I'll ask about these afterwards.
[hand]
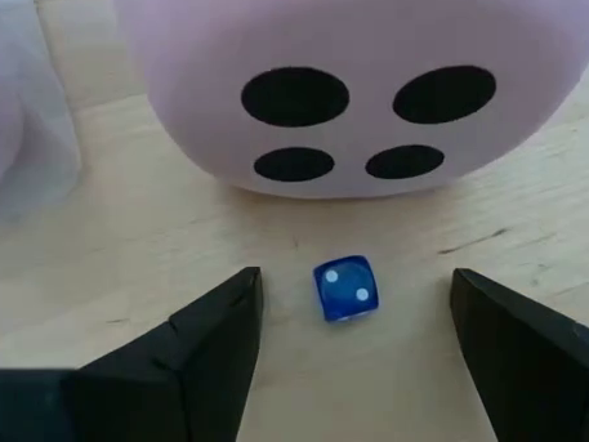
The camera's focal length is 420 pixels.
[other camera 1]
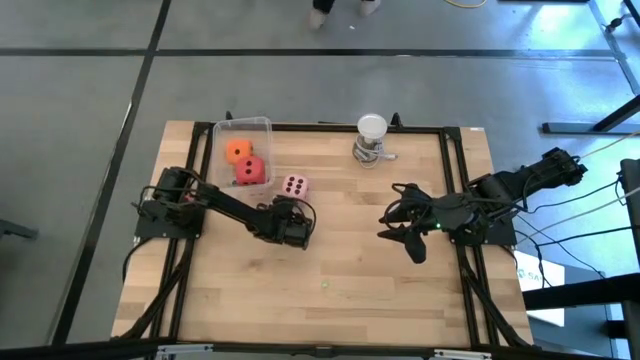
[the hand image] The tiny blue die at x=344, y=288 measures 1.5 centimetres across.
